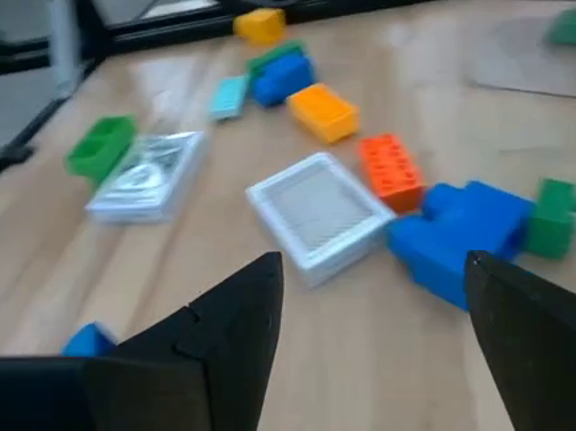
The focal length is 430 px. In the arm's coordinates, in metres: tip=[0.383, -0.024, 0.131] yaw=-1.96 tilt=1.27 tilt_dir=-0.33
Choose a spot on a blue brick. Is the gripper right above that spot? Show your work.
Blue brick: at (462, 233)
Spot straight below the gripper: below the picture
Error right in the picture ≈ 0.044 m
Error up in the picture ≈ 0.093 m
Picture right, in the arm's axes = (cos(yaw), sin(yaw)) = (cos(-1.96), sin(-1.96)) = (-0.379, -0.925)
Picture up, in the arm's axes = (-sin(yaw), cos(yaw)) = (0.925, -0.379)
Move = error right * picture right + error up * picture up = 0.044 * (-0.379, -0.925) + 0.093 * (0.925, -0.379) = (0.069, -0.076) m
New position = tip + move = (0.383, -0.024) + (0.069, -0.076) = (0.452, -0.100) m
Distance to move = sqrt(0.069^2 + (-0.076)^2) = 0.103 m
Lined up (within 0.02 m)? 0.103 >= 0.02, so no
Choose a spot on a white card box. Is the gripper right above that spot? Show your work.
White card box: at (318, 212)
Spot straight below the gripper: below the picture
Error right in the picture ≈ -0.037 m
Error up in the picture ≈ 0.138 m
Picture right, in the arm's axes = (cos(yaw), sin(yaw)) = (cos(-1.96), sin(-1.96)) = (-0.379, -0.925)
Picture up, in the arm's axes = (-sin(yaw), cos(yaw)) = (0.925, -0.379)
Move = error right * picture right + error up * picture up = -0.037 * (-0.379, -0.925) + 0.138 * (0.925, -0.379) = (0.142, -0.018) m
New position = tip + move = (0.383, -0.024) + (0.142, -0.018) = (0.525, -0.042) m
Distance to move = sqrt(0.142^2 + (-0.018)^2) = 0.143 m
Lined up (within 0.02 m)? 0.143 >= 0.02, so no
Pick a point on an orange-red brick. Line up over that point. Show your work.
Orange-red brick: at (391, 172)
Spot straight below the gripper: below the picture
Error right in the picture ≈ 0.014 m
Error up in the picture ≈ 0.164 m
Picture right, in the arm's axes = (cos(yaw), sin(yaw)) = (cos(-1.96), sin(-1.96)) = (-0.379, -0.925)
Picture up, in the arm's axes = (-sin(yaw), cos(yaw)) = (0.925, -0.379)
Move = error right * picture right + error up * picture up = 0.014 * (-0.379, -0.925) + 0.164 * (0.925, -0.379) = (0.146, -0.075) m
New position = tip + move = (0.383, -0.024) + (0.146, -0.075) = (0.529, -0.099) m
Distance to move = sqrt(0.146^2 + (-0.075)^2) = 0.164 m
Lined up before the move (within 0.02 m)? 0.164 >= 0.02, so no
